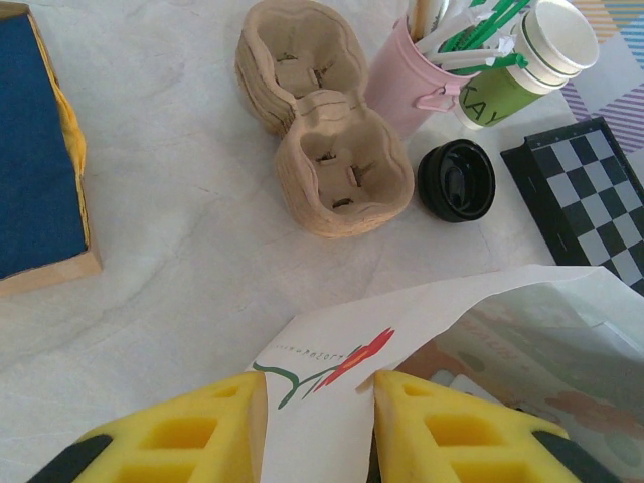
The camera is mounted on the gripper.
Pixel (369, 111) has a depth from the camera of 351 mm.
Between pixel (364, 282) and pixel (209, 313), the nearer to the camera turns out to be pixel (209, 313).
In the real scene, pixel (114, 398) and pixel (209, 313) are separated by 93 mm, point to point.
